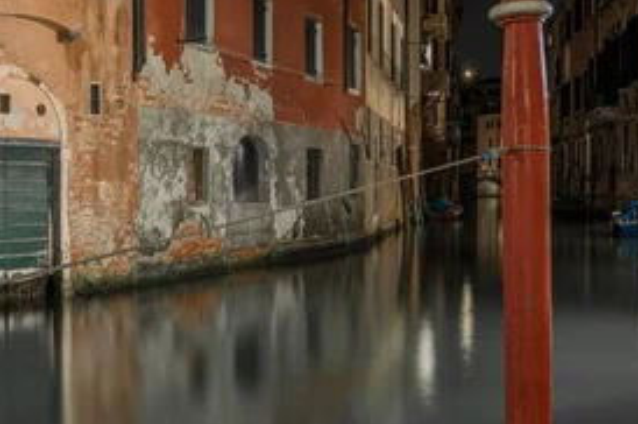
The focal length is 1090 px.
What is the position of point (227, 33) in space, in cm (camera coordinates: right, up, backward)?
(-166, 321, -1964)

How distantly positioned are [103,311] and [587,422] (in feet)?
24.9

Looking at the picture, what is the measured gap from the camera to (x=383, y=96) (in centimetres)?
3206

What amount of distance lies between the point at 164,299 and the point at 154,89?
392 cm

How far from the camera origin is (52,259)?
48.6ft

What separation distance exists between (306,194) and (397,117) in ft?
43.4

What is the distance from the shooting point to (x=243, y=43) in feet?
66.9

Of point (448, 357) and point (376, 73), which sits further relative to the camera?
point (376, 73)

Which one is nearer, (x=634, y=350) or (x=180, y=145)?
(x=634, y=350)

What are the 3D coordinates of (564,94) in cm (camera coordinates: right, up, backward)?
(1240, 594, -5562)

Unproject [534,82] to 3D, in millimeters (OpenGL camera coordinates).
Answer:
(762, 458, -3897)

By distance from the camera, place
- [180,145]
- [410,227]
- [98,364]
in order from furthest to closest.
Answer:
[410,227] > [180,145] > [98,364]

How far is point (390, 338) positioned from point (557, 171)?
52.7 meters

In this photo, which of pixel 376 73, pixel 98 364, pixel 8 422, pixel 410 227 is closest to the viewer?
pixel 8 422

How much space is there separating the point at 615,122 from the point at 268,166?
2404cm

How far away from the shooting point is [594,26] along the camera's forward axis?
154 feet

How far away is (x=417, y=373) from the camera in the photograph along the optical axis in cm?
866

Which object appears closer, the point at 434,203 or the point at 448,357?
the point at 448,357

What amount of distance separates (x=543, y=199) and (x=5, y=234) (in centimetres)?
1121

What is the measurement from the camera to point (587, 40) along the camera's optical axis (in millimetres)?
49309

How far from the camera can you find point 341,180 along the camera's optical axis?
2578 centimetres

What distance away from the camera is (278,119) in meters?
21.9

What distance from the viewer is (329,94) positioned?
2488cm
